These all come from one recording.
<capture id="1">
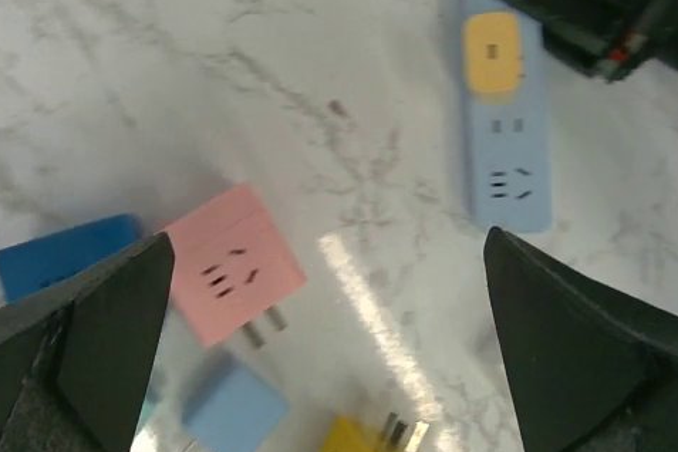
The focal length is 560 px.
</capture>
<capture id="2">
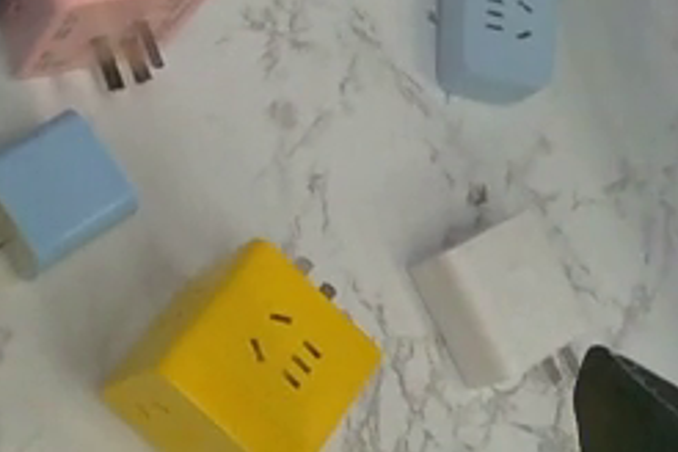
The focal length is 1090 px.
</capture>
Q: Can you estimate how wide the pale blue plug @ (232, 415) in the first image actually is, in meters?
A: I'd estimate 0.044 m.
